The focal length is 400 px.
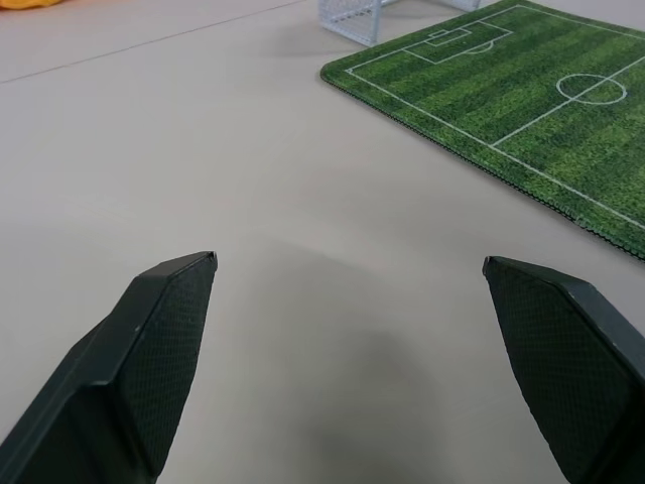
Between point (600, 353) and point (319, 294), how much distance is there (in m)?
0.083

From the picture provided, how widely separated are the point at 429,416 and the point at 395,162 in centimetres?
11.7

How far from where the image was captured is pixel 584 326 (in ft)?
0.213

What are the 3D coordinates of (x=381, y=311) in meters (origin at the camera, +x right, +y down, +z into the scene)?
(0.018, 0.022, 0.126)

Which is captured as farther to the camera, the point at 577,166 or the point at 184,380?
the point at 577,166

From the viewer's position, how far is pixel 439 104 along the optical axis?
0.685 ft

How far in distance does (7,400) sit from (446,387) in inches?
4.90

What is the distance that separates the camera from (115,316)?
65mm

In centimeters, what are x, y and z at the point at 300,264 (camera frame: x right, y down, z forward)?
(-0.8, 0.8, 14.1)

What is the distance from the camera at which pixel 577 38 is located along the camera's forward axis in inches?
10.27

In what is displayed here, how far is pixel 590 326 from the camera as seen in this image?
0.064m

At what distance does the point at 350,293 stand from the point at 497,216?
6.9 centimetres

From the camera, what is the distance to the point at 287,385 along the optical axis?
0.110m

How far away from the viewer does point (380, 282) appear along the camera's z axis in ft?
0.439

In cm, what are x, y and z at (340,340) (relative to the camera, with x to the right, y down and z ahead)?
(0.5, 2.9, 12.0)

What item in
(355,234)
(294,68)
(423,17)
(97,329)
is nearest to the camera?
(97,329)

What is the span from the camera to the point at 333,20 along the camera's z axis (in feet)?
0.957

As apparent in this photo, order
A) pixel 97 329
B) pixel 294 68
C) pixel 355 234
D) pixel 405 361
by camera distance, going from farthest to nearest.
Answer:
pixel 294 68
pixel 355 234
pixel 405 361
pixel 97 329

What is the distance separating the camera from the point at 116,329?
63mm

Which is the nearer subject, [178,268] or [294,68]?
[178,268]

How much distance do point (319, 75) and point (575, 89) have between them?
143 millimetres

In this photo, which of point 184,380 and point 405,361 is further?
point 405,361

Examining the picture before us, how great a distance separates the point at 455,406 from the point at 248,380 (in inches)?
2.18
